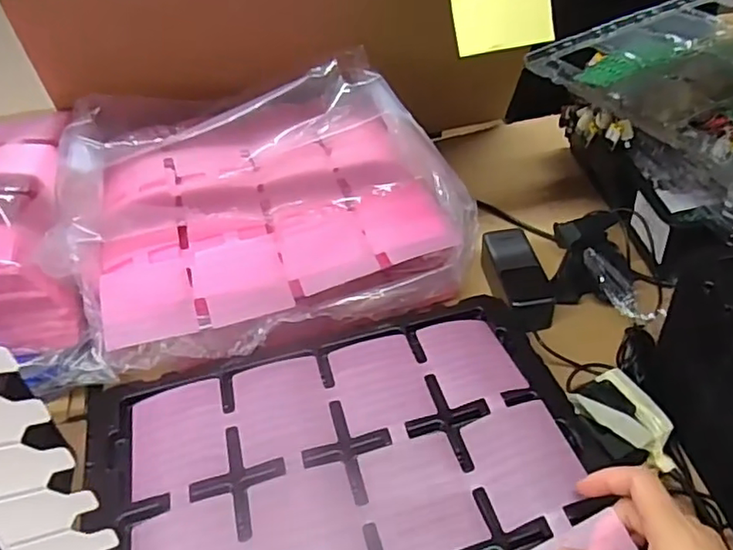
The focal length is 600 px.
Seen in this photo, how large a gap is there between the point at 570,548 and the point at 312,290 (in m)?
0.29

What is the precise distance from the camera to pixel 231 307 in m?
0.53

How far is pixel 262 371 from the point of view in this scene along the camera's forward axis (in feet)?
1.71

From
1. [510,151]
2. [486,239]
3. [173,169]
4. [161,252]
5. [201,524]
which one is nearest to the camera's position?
[201,524]

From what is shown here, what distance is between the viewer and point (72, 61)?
2.498ft

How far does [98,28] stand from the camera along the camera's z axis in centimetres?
76.2

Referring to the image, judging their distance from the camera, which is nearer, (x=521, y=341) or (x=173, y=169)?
(x=521, y=341)

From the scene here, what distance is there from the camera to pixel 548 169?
891 millimetres

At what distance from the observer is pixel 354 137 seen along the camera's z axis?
650mm

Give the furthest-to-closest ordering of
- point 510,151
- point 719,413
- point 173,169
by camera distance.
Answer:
point 510,151 → point 173,169 → point 719,413

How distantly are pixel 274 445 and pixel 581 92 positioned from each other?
533mm

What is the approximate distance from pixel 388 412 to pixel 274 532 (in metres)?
0.12

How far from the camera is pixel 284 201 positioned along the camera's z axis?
2.001ft

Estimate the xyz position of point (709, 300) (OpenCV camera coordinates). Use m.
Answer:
(0.283, 0.021, 0.478)

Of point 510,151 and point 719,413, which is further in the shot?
point 510,151

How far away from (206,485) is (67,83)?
0.57 m

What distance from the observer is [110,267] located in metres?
0.55

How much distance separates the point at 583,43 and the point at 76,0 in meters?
0.63

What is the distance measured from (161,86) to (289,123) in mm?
286

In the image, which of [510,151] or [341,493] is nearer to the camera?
[341,493]

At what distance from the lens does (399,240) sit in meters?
0.56

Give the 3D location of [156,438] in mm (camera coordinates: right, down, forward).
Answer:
(-162, 126, 486)

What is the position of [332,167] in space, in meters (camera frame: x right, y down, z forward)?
(-0.036, -0.115, 0.639)
